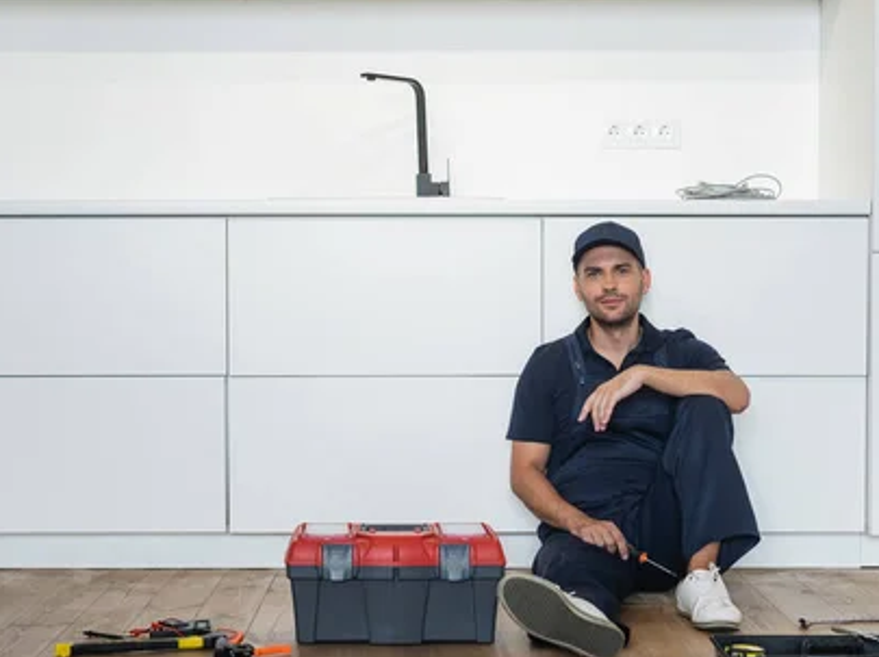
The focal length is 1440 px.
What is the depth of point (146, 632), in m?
2.86
